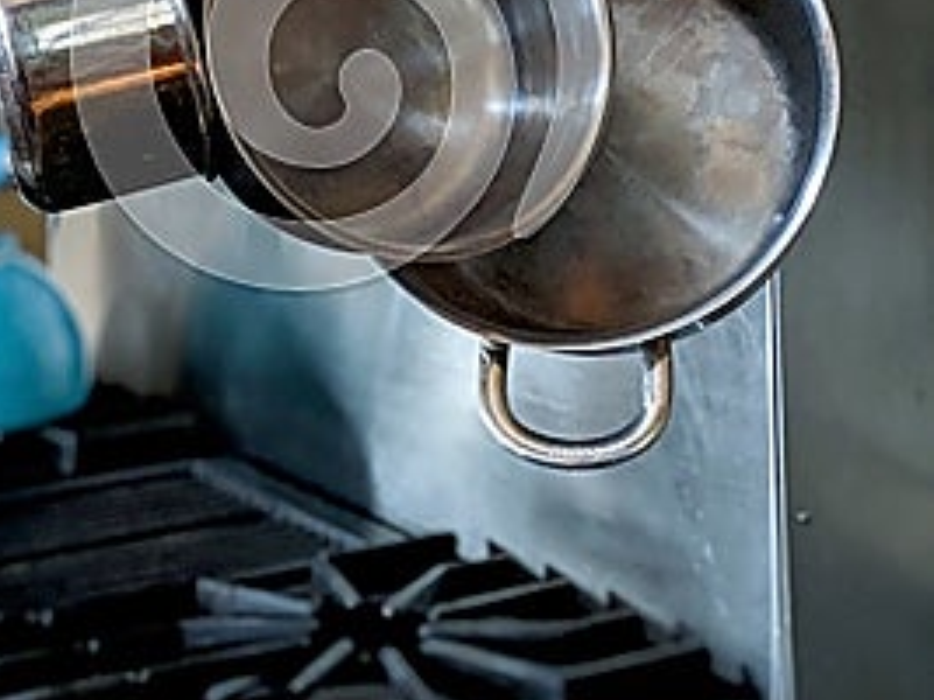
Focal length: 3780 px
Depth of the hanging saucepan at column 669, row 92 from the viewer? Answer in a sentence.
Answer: From the lens, the hanging saucepan at column 669, row 92 is about 190 cm away.
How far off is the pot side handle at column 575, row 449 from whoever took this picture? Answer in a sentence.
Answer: From the lens, the pot side handle at column 575, row 449 is about 179 cm away.
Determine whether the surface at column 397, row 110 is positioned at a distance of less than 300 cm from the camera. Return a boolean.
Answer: true
